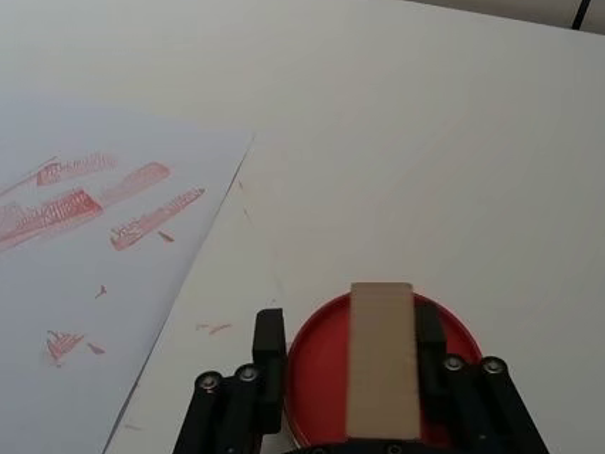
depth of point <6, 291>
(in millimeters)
approx. 210 millimeters
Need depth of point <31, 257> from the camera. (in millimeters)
approx. 219 millimeters
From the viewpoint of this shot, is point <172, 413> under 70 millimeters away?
no
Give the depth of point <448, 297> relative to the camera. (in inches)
approx. 8.2 inches
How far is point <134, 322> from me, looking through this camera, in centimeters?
approx. 20.3 centimeters
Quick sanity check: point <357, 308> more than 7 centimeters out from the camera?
yes
